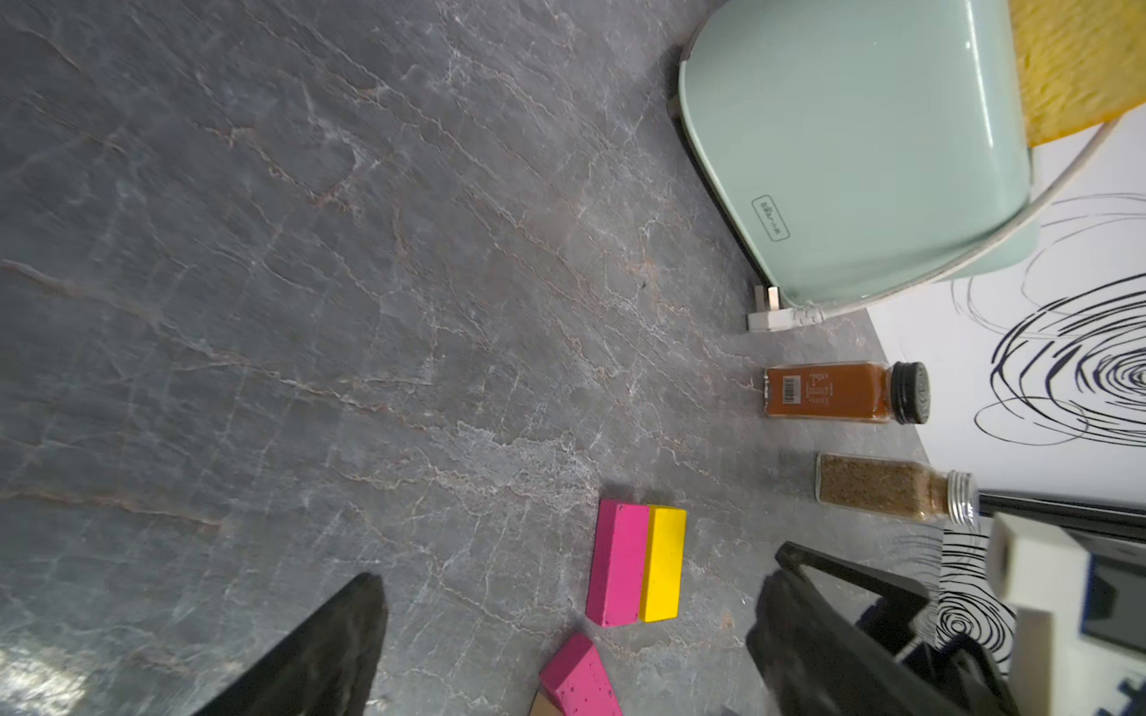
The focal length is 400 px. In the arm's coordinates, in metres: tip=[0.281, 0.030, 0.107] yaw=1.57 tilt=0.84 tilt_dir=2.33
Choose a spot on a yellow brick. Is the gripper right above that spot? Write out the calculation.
Yellow brick: pixel (666, 518)
Going straight down, the gripper lands at: (423, 501)
Offset right in the picture ≈ 0.144 m
Offset up in the picture ≈ -0.029 m
Picture right, in the arm's axes = (cos(yaw), sin(yaw)) = (cos(1.57), sin(1.57)) = (0.001, 1.000)
Picture up, in the arm's axes = (-sin(yaw), cos(yaw)) = (-1.000, 0.001)
Move = offset right × picture right + offset up × picture up = 0.144 × (0.001, 1.000) + (-0.029) × (-1.000, 0.001) = (0.029, 0.144) m
New position = tip + move = (0.281, 0.030) + (0.029, 0.144) = (0.310, 0.174) m
Distance to move = √(0.029² + 0.144²) = 0.147 m
Lined up (within 0.02 m)? 0.147 ≥ 0.02, so no
